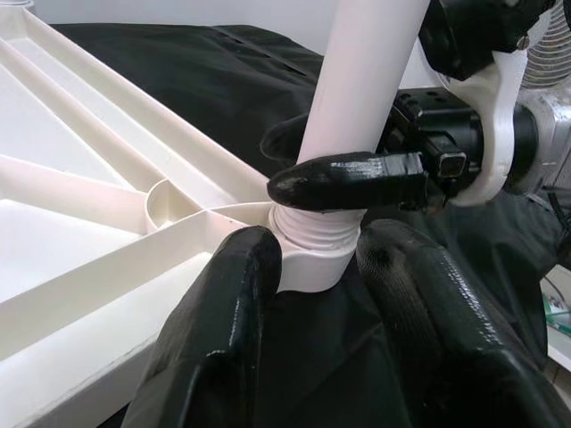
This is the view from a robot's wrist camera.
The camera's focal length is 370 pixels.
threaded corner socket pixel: <312, 253>
